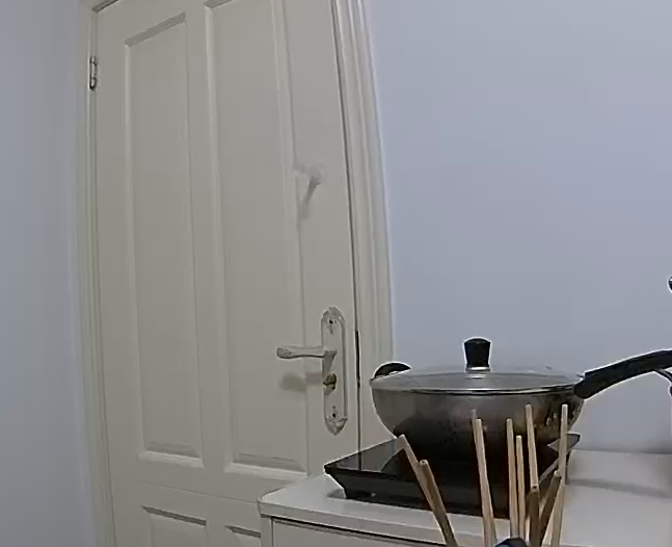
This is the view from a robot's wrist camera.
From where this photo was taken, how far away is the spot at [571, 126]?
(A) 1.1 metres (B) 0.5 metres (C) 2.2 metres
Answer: (A)
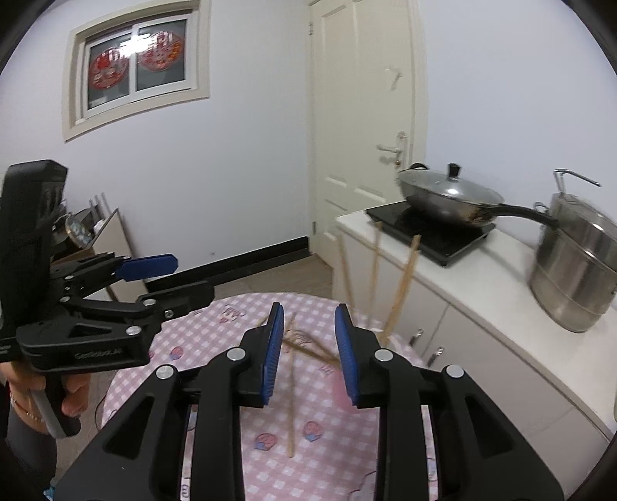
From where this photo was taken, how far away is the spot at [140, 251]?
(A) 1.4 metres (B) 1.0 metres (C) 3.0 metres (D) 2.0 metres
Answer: (A)
